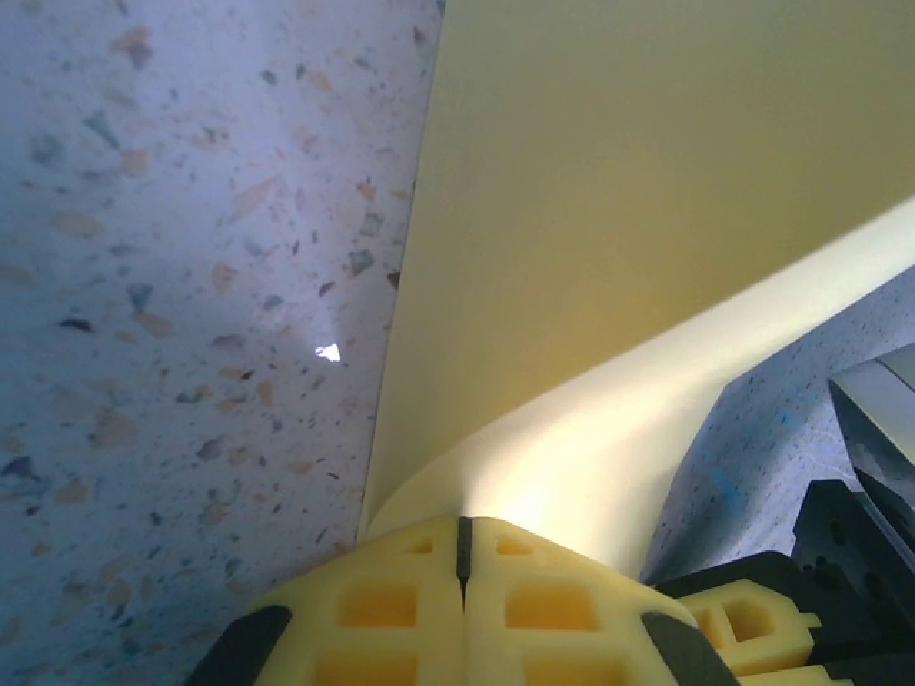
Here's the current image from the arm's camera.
forward gripper travel left to the paper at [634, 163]: 0.4 inches
gripper-frame vertical shift to the paper: 2.4 inches up
